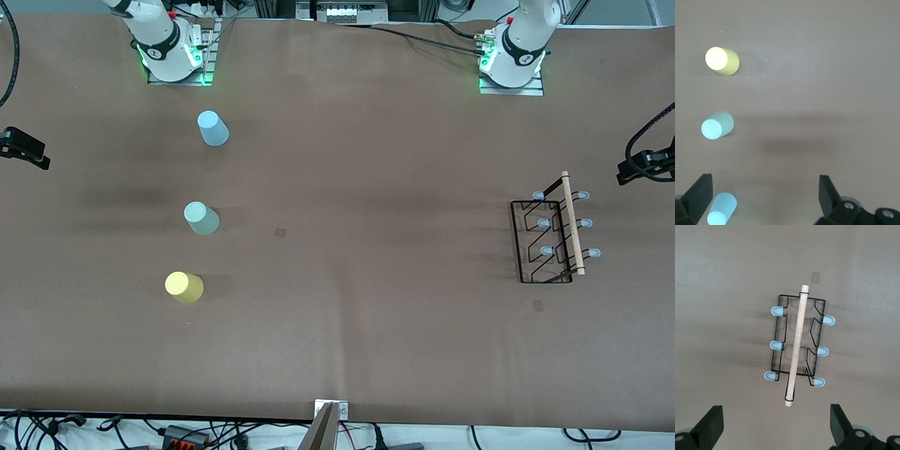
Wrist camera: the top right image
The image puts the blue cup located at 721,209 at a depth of 526 millimetres.
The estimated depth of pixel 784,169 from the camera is 580 millimetres.
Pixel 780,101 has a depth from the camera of 546 millimetres.
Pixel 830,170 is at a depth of 582 millimetres.
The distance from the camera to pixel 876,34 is 521 millimetres.
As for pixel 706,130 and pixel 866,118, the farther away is pixel 866,118.
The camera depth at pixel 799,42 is 521 millimetres.
